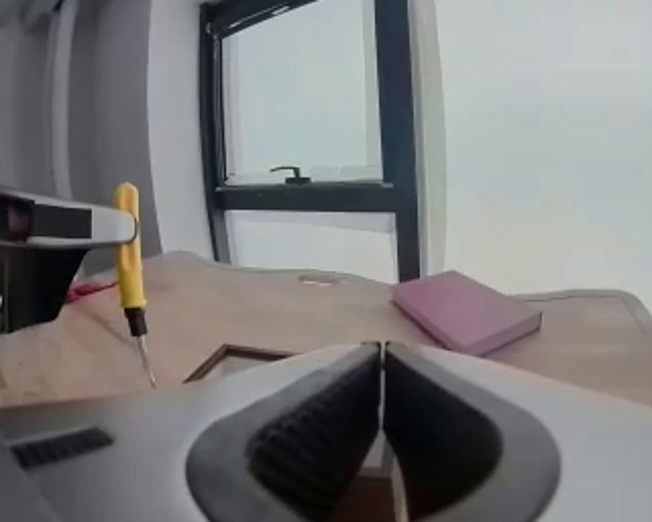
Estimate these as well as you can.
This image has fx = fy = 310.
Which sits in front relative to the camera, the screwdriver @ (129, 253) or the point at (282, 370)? The point at (282, 370).
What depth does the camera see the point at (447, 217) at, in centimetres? Roughly 96.1cm.
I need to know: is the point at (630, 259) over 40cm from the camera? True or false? True.
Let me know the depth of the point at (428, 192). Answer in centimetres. Roughly 93.7cm.
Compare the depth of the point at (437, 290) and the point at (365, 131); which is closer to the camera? The point at (437, 290).
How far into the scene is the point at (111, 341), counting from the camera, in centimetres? Roughly 54.7cm.
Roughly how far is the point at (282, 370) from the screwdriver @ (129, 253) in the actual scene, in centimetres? Roughly 18.7cm.
